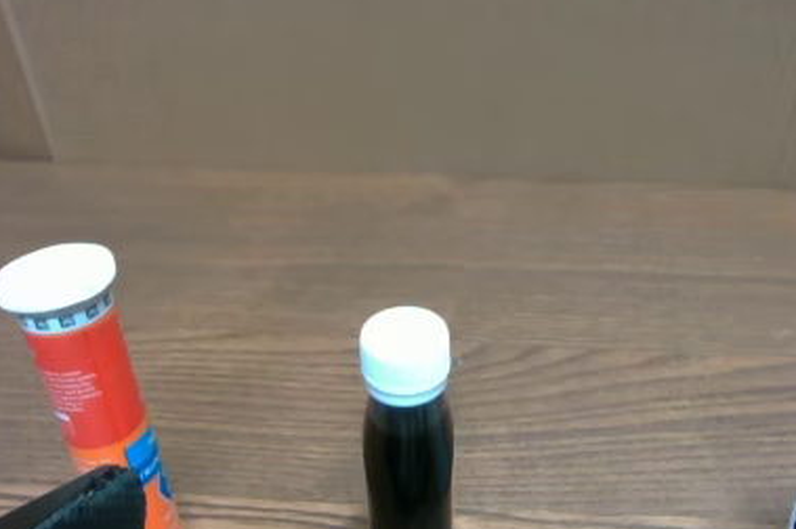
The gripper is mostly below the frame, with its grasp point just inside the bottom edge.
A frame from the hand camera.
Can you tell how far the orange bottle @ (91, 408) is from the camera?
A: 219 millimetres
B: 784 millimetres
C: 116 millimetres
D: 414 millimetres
A: 219 millimetres
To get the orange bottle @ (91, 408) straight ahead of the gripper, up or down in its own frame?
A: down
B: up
A: down
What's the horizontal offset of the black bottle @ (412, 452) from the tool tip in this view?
17 millimetres left
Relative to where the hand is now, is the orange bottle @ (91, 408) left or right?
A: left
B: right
A: left
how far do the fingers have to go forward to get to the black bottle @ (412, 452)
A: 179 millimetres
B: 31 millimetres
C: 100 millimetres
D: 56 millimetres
C: 100 millimetres
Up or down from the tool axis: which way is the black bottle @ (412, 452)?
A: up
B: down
B: down
